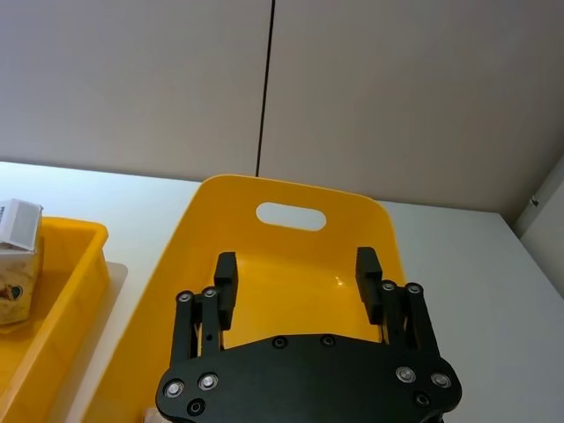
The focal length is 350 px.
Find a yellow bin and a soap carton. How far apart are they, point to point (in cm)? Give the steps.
Yellow bin: pixel (298, 288), depth: about 42.9 cm
Soap carton: pixel (20, 216), depth: about 30.5 cm
Gap across the image: about 26.8 cm
Depth gap = 42.9 - 30.5 = 12.4 cm
Distance = sqrt(gap across the image^2 + depth gap^2) = sqrt(26.8^2 + 12.4^2) = 29.5 cm
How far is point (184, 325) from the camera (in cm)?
14.1
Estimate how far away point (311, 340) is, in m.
0.123
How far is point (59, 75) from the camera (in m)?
0.456
